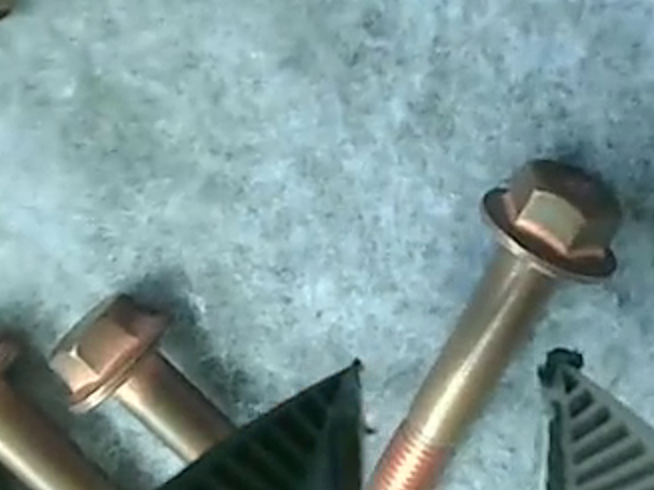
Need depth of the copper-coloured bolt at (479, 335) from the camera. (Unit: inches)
I'd say 5.1in.
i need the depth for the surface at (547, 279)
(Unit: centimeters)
It's 12.3cm away.
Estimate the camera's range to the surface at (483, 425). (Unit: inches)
I'd say 5.7in.
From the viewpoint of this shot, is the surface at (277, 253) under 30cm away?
yes
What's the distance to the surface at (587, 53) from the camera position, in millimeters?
Roughly 120mm.
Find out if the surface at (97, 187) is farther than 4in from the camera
yes
